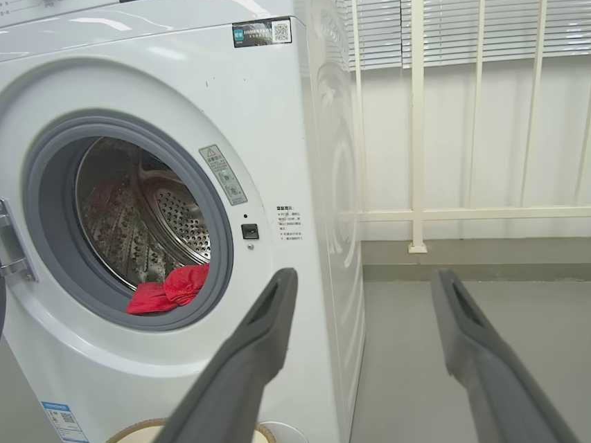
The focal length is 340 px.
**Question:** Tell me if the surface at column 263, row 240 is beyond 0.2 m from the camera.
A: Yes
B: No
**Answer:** A

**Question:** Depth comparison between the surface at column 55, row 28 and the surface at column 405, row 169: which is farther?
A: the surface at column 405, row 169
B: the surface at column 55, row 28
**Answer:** A

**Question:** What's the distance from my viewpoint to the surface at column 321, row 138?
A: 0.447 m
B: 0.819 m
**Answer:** A

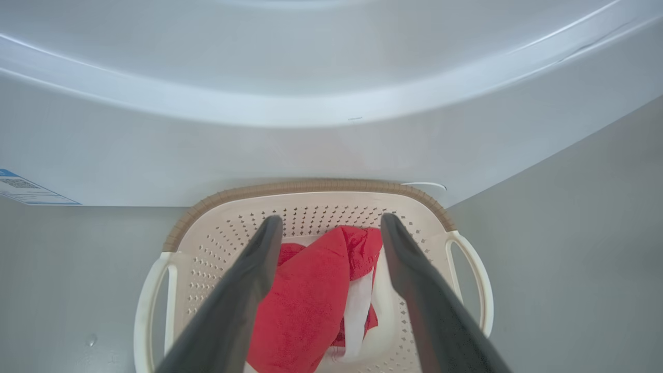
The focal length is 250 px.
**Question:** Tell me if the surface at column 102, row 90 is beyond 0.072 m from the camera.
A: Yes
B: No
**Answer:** A

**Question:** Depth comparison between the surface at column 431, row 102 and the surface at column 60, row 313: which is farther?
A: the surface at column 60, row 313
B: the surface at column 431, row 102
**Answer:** A

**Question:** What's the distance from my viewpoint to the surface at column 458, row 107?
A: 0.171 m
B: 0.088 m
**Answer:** A

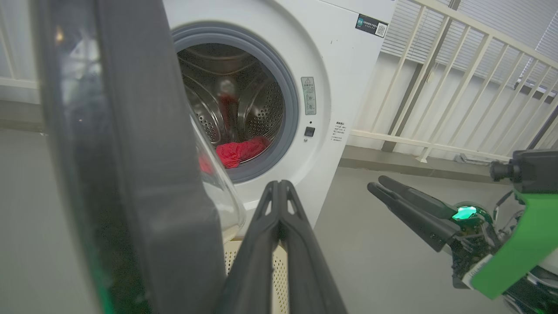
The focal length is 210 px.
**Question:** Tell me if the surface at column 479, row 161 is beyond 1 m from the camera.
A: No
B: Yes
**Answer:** B

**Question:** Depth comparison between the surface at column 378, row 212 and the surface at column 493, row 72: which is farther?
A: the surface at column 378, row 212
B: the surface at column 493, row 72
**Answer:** B

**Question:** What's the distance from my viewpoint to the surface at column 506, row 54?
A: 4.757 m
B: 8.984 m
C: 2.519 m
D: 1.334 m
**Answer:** D

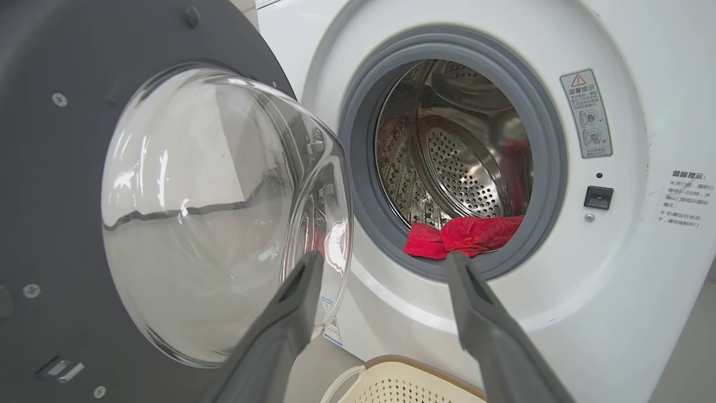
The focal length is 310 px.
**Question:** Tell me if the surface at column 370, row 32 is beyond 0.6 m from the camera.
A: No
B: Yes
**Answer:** A

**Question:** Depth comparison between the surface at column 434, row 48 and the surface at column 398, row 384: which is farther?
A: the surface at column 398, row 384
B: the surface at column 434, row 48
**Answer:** A

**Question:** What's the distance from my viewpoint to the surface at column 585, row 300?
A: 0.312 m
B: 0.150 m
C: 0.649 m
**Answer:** A

